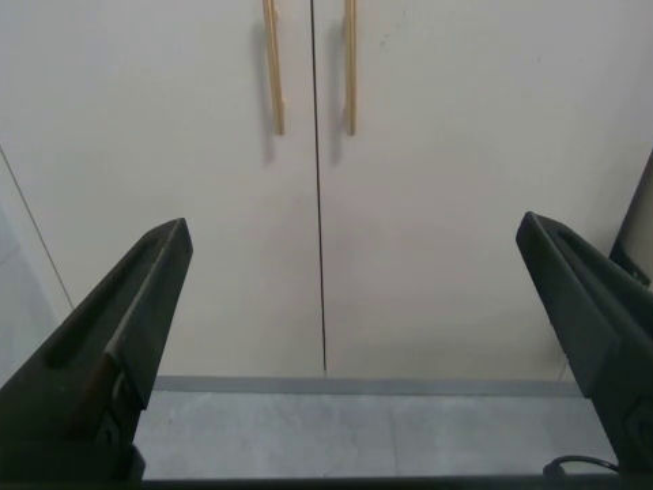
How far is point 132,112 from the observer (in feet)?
1.711

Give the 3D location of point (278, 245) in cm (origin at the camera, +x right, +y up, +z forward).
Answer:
(-6.8, -0.1, 62.4)

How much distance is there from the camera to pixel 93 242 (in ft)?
2.065

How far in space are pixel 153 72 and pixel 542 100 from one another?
0.437m

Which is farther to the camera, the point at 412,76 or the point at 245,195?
the point at 245,195

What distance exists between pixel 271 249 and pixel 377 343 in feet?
0.803

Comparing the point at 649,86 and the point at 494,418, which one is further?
the point at 494,418

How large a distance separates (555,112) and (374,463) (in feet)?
2.021

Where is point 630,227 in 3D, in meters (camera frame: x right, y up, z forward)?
(0.413, 0.023, 0.602)

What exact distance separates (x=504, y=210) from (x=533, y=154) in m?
0.080

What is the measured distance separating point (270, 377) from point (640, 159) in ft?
2.094

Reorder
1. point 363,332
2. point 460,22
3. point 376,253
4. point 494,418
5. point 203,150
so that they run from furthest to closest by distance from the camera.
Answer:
point 494,418 → point 363,332 → point 376,253 → point 203,150 → point 460,22

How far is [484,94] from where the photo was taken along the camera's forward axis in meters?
0.499

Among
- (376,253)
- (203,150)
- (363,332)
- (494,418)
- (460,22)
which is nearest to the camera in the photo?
(460,22)

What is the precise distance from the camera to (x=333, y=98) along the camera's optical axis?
507 millimetres

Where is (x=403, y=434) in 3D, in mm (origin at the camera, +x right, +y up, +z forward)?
(139, -345, 803)

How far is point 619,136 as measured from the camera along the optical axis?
522mm

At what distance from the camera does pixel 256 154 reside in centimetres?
54.8

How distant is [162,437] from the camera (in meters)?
0.807

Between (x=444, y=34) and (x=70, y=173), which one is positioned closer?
(x=444, y=34)

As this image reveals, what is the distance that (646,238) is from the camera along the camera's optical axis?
1.872 ft

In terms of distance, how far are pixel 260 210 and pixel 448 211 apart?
0.811 feet

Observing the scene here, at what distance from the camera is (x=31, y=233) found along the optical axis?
62.4 centimetres
